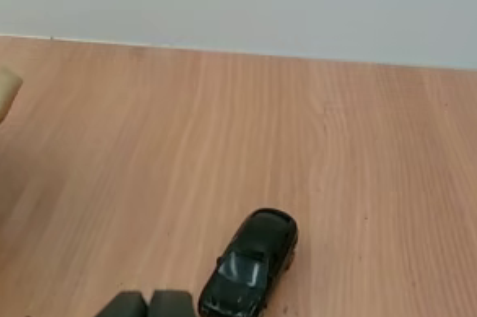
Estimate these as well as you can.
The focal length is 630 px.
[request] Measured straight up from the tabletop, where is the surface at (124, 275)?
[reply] approx. 0.0 cm
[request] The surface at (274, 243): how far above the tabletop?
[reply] approx. 2.1 cm
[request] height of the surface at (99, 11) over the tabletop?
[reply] approx. 2.5 cm
